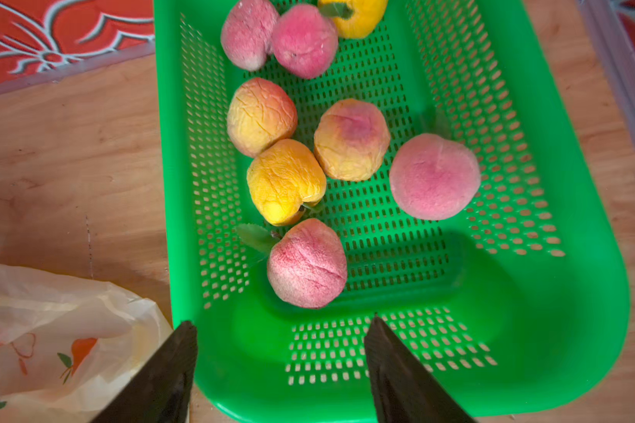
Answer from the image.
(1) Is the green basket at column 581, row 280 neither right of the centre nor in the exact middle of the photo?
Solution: no
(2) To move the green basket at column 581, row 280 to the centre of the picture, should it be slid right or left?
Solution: left
